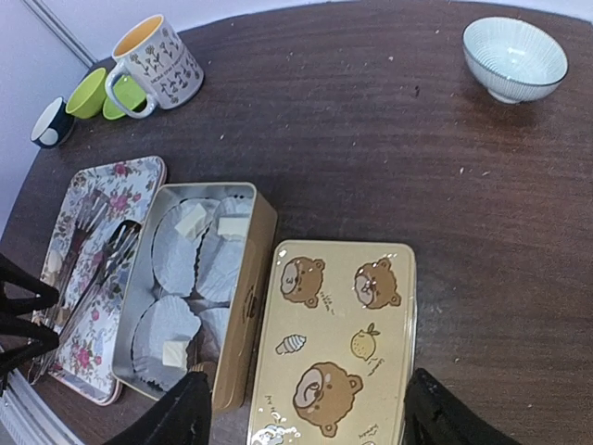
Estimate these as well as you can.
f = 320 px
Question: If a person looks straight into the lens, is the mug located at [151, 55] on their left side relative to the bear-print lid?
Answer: no

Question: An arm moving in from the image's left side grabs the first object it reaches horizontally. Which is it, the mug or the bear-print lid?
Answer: the mug

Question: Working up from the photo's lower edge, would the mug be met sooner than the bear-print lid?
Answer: no

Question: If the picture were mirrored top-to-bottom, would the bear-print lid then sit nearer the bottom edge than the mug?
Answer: no

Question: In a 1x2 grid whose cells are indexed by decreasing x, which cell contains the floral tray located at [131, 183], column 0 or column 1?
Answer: column 1

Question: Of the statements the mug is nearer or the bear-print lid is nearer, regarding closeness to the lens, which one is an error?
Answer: the mug is nearer

